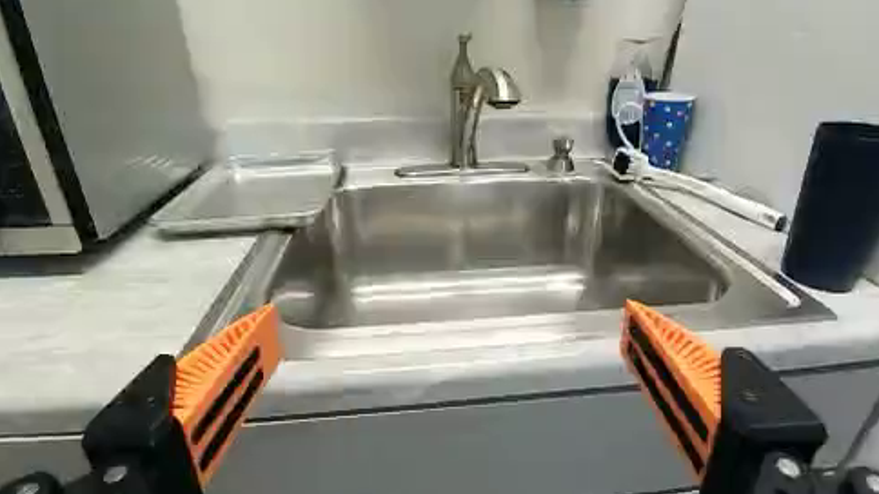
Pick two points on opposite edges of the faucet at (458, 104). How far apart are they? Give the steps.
Physical span ≈ 20.2 cm
Edges: (456, 55), (461, 170)
Apparent span = √((461 − 456)² + (170 − 55)²) = 115 px
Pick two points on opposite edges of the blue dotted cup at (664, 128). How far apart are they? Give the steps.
Physical span ≈ 7.8 cm
Edges: (643, 124), (688, 133)
Apparent span = √((688 − 643)² + (133 − 124)²) = 46 px
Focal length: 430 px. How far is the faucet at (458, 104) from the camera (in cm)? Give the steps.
Depth = focal length × physical span / apparent span = 430 × 20.2 / 115 = 75.5 cm
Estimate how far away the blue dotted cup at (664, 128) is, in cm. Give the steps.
Depth = focal length × physical span / apparent span = 430 × 7.8 / 46 = 72.9 cm
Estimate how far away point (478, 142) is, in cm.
90.6
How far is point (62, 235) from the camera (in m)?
0.48
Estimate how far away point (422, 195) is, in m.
0.80
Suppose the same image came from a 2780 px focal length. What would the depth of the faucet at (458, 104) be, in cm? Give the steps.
Depth = focal length × physical span / apparent span = 2780 × 20.2 / 115 = 488.3 cm
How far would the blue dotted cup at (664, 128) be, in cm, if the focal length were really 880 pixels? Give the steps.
Depth = focal length × physical span / apparent span = 880 × 7.8 / 46 = 149.2 cm
